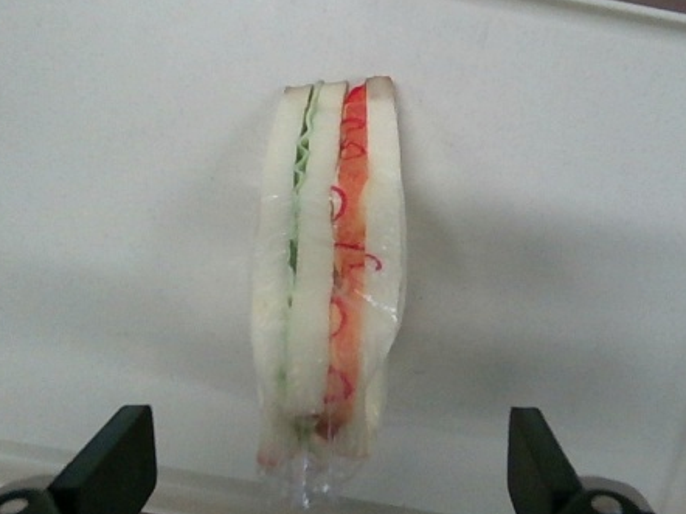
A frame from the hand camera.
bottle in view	false
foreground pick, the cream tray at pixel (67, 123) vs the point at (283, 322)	the point at (283, 322)
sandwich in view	true
